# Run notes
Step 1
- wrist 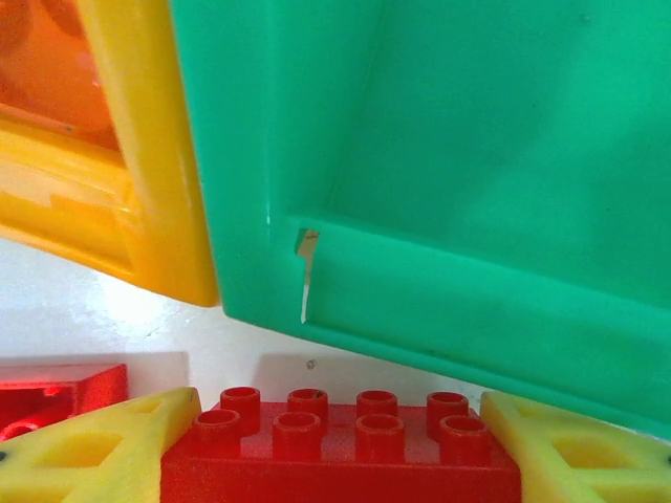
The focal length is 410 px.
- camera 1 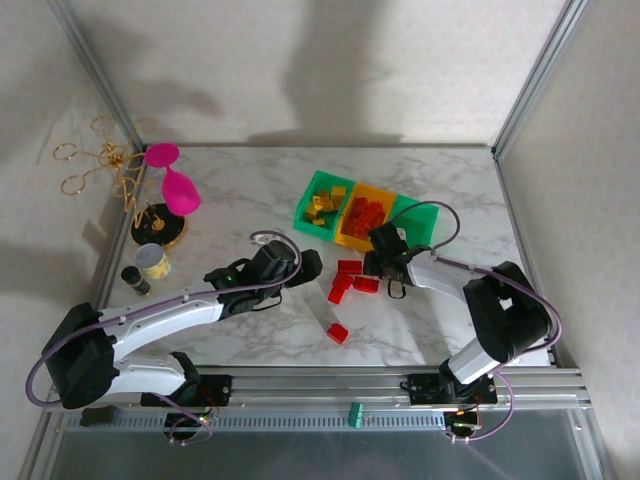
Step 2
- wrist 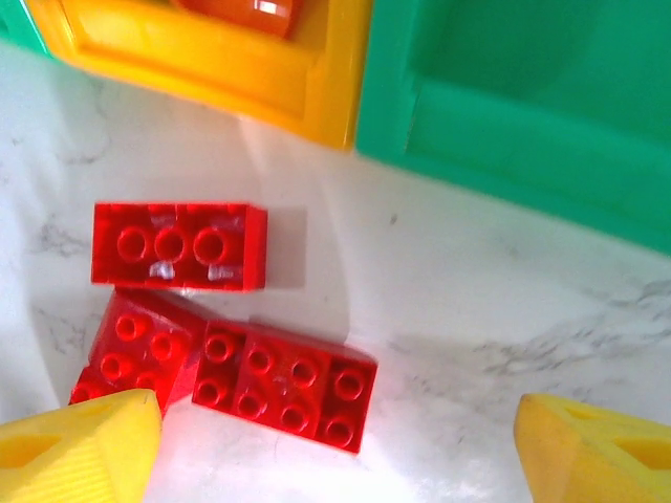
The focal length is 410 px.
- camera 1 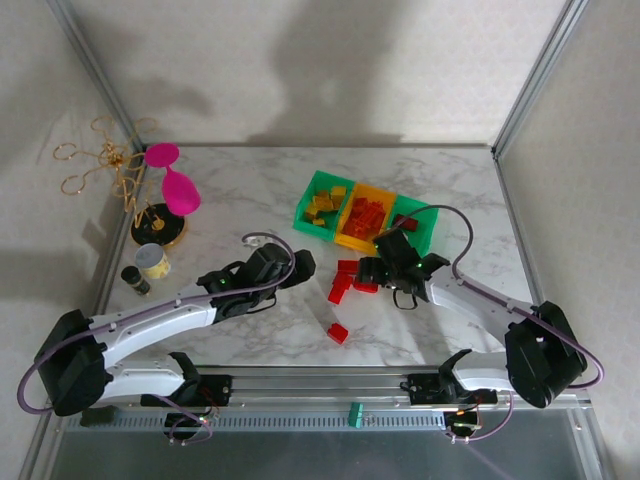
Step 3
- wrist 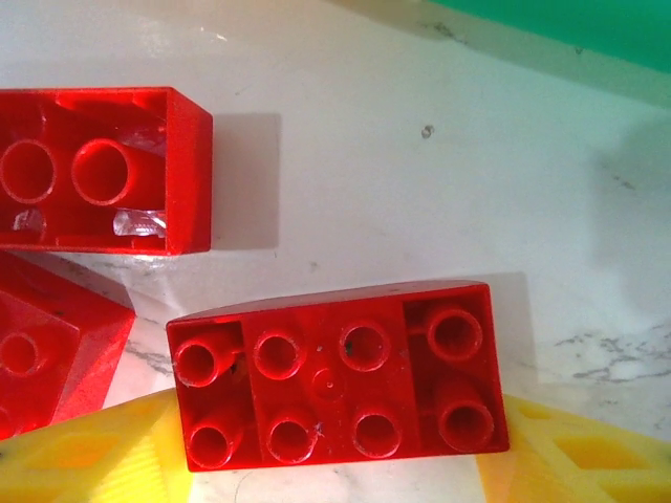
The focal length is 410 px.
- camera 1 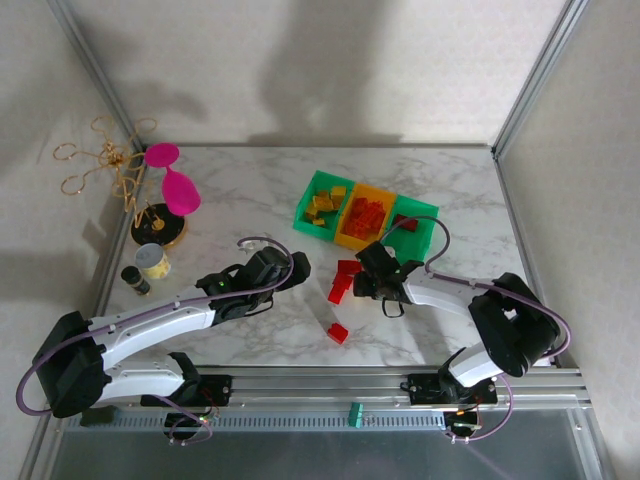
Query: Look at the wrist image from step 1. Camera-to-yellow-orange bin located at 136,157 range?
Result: 5.4 cm.
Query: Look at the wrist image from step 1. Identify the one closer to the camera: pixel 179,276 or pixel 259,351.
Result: Looks like pixel 179,276.
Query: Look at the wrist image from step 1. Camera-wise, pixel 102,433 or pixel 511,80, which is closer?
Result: I'd say pixel 102,433.
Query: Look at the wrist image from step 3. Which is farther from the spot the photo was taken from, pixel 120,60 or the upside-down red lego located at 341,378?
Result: That's pixel 120,60.
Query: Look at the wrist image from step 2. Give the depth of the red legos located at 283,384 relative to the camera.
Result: It's 14.1 cm away.
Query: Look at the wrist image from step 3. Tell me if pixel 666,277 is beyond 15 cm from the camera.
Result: no
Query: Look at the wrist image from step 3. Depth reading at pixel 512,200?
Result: About 9.1 cm.
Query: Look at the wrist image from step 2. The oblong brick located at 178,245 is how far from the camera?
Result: The depth is 15.3 cm.
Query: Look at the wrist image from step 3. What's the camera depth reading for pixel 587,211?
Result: Looks like 8.9 cm.
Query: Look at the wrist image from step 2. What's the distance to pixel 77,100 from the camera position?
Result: Close to 18.7 cm.
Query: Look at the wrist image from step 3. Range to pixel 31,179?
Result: That's 8.3 cm.
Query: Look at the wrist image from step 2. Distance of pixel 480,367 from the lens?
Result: Estimated at 14.8 cm.
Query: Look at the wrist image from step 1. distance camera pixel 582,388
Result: 6.8 cm or so.
